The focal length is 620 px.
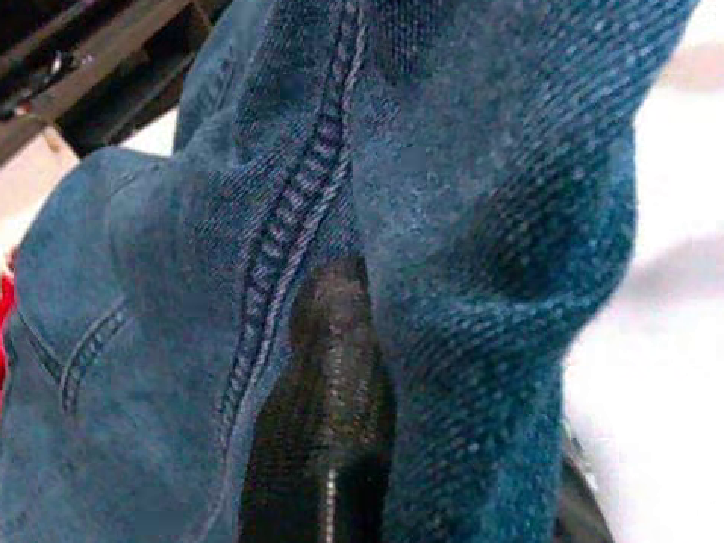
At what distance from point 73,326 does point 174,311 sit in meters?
0.084

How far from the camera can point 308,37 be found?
0.328 feet

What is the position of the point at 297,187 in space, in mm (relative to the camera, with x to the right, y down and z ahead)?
(-11, -14, 105)

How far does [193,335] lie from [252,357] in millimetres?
20

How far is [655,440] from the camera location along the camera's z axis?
23.0 centimetres

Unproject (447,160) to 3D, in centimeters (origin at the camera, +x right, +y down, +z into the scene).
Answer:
(0.9, -1.2, 6.5)

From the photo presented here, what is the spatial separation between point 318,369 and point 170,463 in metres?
0.095

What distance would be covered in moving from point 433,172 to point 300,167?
42mm

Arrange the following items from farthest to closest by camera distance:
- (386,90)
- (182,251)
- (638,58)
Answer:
(182,251)
(386,90)
(638,58)

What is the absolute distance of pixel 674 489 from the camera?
217 millimetres

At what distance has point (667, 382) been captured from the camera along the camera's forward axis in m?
0.243

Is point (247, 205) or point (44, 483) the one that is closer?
point (247, 205)

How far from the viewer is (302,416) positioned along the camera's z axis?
0.208 feet

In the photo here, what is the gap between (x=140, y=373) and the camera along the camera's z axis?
0.158m

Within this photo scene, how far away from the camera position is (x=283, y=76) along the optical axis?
10.4 cm

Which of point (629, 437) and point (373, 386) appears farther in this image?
point (629, 437)

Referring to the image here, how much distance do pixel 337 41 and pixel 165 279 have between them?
0.064 m

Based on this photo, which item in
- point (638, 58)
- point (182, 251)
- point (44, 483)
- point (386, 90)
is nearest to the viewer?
point (638, 58)

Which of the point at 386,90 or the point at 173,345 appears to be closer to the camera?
the point at 386,90

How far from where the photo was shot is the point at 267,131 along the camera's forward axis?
4.23 inches

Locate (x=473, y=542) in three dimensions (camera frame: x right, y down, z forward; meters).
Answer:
(0.010, 0.024, 0.057)

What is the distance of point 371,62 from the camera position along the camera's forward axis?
9.1 cm

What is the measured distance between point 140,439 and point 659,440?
18.0 centimetres
